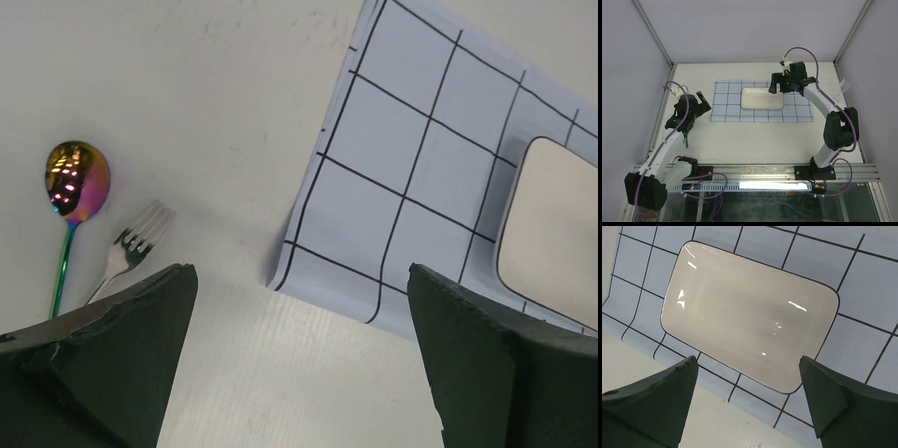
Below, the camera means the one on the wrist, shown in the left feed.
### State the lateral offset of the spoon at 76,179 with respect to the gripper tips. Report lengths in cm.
14.4 centimeters to the left

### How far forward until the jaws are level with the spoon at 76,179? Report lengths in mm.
89 millimeters

